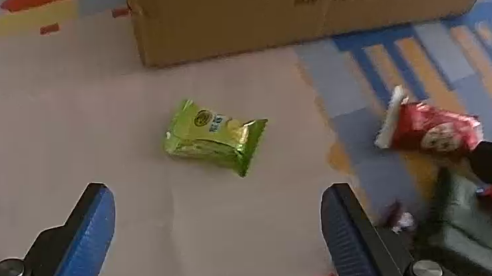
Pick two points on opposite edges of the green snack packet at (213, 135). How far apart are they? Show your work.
True span ~ 4.3 cm
Edges: (170, 123), (255, 148)
Span in pixels = sqrt((255 - 170)**2 + (148 - 123)**2) = 89 px
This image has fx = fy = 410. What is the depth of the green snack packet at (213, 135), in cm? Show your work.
Distance = focal length * true span / span in pixels = 410 * 4.3 / 89 = 19.8 cm
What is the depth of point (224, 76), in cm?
22.3
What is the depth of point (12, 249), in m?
0.165
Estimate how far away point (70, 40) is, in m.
0.240
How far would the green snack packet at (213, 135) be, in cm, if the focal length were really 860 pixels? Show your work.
Distance = focal length * true span / span in pixels = 860 * 4.3 / 89 = 41.6 cm
